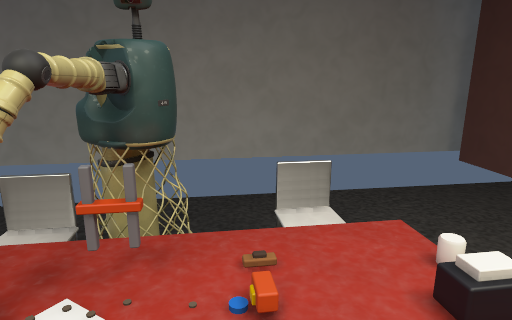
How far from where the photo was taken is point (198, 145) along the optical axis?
5876 millimetres

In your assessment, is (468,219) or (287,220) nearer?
(287,220)

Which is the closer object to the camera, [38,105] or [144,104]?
[144,104]

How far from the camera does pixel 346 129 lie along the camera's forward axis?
6.228 m

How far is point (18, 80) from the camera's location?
0.909 m

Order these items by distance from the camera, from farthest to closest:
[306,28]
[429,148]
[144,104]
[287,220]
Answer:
[429,148]
[306,28]
[287,220]
[144,104]

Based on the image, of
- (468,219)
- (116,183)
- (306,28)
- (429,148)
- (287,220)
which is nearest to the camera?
(116,183)

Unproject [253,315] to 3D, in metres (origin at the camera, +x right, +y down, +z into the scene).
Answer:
(-0.007, 0.434, 0.969)

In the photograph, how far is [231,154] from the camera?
19.695ft

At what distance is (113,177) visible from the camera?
1775mm

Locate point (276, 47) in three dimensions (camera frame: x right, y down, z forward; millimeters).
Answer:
(336, -1845, 5702)

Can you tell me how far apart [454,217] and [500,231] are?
1.332 feet

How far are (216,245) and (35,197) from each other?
1387 millimetres

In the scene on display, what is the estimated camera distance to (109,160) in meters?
1.763

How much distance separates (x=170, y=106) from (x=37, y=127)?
481.1 centimetres

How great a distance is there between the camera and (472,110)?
558.6 centimetres

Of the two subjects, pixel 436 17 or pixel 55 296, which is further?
pixel 436 17

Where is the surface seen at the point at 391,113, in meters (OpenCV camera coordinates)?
(2.452, -0.842, 6.293)

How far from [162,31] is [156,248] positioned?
15.669ft

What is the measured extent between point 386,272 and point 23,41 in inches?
232.44

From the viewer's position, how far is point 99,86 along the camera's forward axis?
1.353 metres

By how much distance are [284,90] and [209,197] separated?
2.638 metres

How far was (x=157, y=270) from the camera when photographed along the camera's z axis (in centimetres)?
119.1
